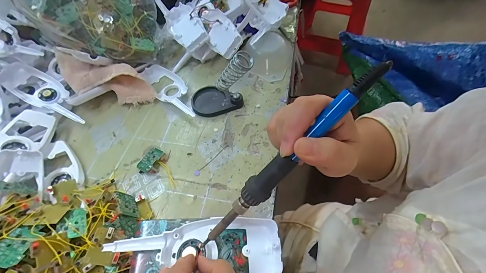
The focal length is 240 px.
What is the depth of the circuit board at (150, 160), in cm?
39.5
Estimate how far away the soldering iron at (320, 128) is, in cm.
19.3
